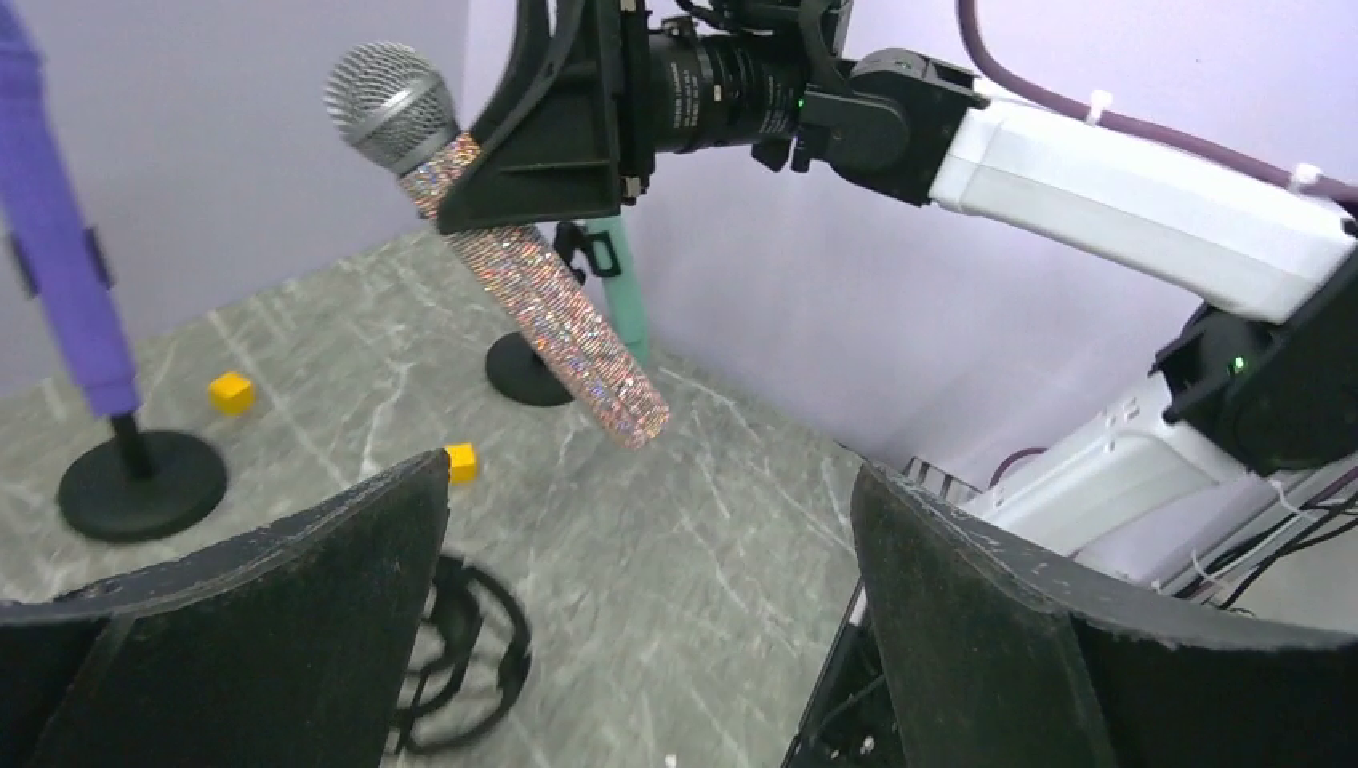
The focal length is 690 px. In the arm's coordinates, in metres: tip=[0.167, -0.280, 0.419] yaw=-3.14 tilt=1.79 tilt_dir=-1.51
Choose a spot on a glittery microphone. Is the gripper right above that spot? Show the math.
Glittery microphone: at (388, 103)
Spot straight below the gripper: below the picture
Gap right in the picture ≈ -0.119 m
Gap up in the picture ≈ 0.191 m
Picture right, in the arm's axes = (cos(yaw), sin(yaw)) = (cos(-3.14), sin(-3.14)) = (-1.000, -0.002)
Picture up, in the arm's axes = (-sin(yaw), cos(yaw)) = (0.002, -1.000)
Move = gap right × picture right + gap up × picture up = -0.119 × (-1.000, -0.002) + 0.191 × (0.002, -1.000) = (0.119, -0.191) m
New position = tip + move = (0.167, -0.280) + (0.119, -0.191) = (0.286, -0.471) m
Length of the move = √(0.119² + (-0.191)²) = 0.225 m
Lined up (within 0.02 m)? 0.225 ≥ 0.02, so no
